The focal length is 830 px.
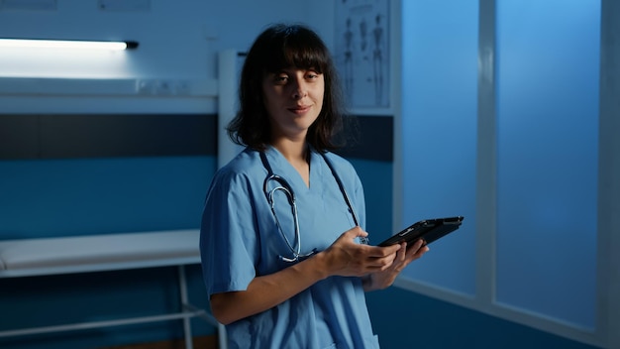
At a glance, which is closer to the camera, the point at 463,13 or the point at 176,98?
the point at 463,13

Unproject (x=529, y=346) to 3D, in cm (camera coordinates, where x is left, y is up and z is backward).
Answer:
(-73, -57, -277)

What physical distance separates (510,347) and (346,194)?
1443mm

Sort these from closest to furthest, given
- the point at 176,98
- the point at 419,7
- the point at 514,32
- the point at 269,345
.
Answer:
the point at 269,345 → the point at 514,32 → the point at 419,7 → the point at 176,98

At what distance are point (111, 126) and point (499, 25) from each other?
1.83 meters

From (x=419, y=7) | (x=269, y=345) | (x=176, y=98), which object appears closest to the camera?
(x=269, y=345)

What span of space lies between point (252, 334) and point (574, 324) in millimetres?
1439

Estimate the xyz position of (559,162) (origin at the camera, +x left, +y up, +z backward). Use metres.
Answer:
(-0.79, 0.04, -2.63)

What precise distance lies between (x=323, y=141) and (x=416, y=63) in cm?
176

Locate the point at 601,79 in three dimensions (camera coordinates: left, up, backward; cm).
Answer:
(-85, 28, -244)

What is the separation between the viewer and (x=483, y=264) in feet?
9.67

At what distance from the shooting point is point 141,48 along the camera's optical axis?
3836 millimetres

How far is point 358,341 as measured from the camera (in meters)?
1.58

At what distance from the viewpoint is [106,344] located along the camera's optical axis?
12.6ft

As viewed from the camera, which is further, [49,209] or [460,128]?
[49,209]

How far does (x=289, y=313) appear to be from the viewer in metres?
1.51

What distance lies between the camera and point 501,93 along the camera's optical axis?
2867 millimetres

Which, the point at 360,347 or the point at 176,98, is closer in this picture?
the point at 360,347

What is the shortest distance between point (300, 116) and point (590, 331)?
144 centimetres

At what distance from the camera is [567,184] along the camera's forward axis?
260 centimetres

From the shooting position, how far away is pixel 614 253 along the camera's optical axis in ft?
7.91

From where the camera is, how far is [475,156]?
302 centimetres

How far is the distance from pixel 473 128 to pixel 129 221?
1.71 m
